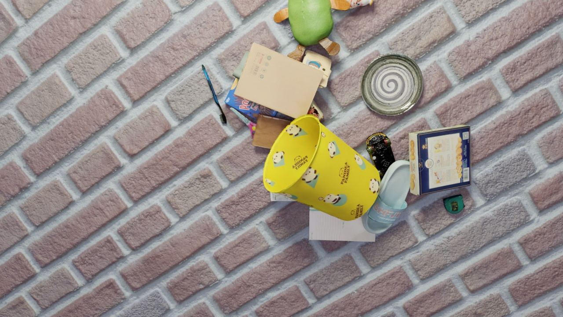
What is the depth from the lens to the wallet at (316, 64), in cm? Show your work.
Opposite edges: (319, 54), (319, 87)
Physical size across the view ~ 9.3 cm
Size in the image = 87 - 54 = 33 px
Focal length ~ 400 px
Depth = focal length * physical size / size in the image = 400 * 9.3 / 33 = 112.7 cm
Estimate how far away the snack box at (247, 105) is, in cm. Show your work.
Opposite edges: (233, 81), (275, 116)
Physical size across the view ~ 16.2 cm
Size in the image = sqrt((275 - 233)**2 + (116 - 81)**2) = 55 px
Depth = focal length * physical size / size in the image = 400 * 16.2 / 55 = 117.8 cm
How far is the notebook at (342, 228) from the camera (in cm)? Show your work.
Opposite edges: (308, 231), (375, 234)
Physical size across the view ~ 21.0 cm
Size in the image = sqrt((375 - 308)**2 + (234 - 231)**2) = 67 px
Depth = focal length * physical size / size in the image = 400 * 21.0 / 67 = 125.4 cm
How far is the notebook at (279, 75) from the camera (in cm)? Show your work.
Opposite edges: (243, 68), (314, 96)
Physical size across the view ~ 20.7 cm
Size in the image = sqrt((314 - 243)**2 + (96 - 68)**2) = 76 px
Depth = focal length * physical size / size in the image = 400 * 20.7 / 76 = 108.9 cm
